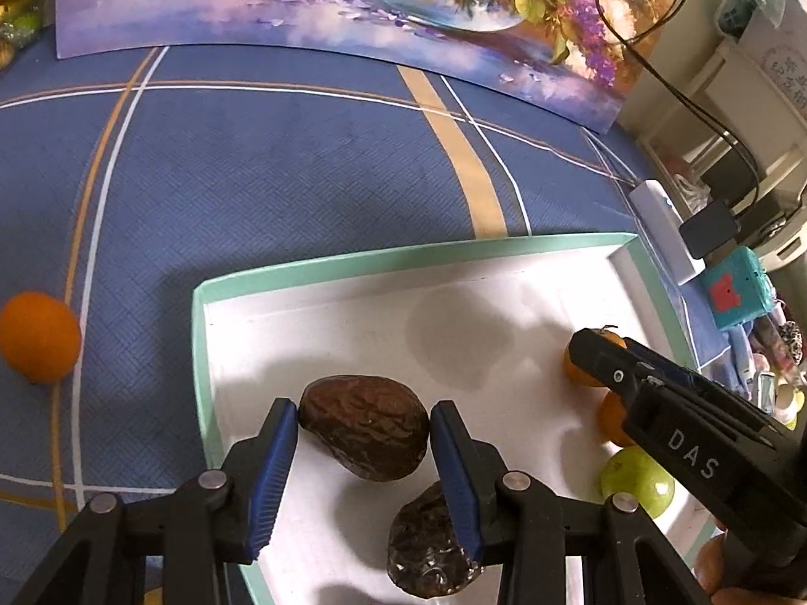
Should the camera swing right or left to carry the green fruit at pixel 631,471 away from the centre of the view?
left
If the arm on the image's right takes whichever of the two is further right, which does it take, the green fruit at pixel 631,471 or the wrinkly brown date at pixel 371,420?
the green fruit
